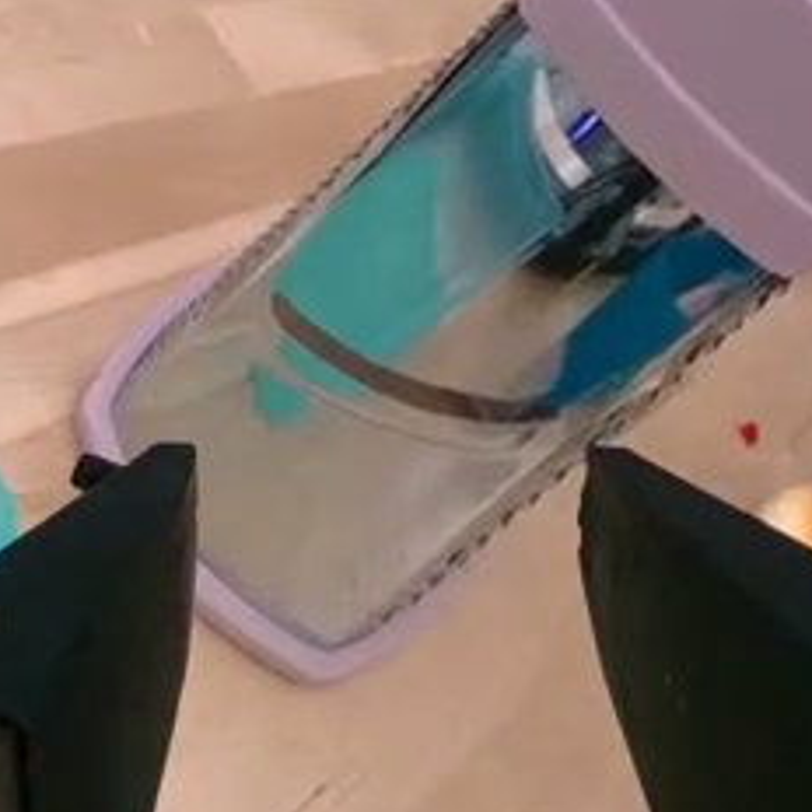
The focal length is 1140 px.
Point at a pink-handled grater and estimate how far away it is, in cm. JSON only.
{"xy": [663, 141], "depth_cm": 20.2}
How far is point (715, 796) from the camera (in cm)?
8.0
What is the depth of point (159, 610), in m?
0.087
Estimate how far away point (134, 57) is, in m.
0.427
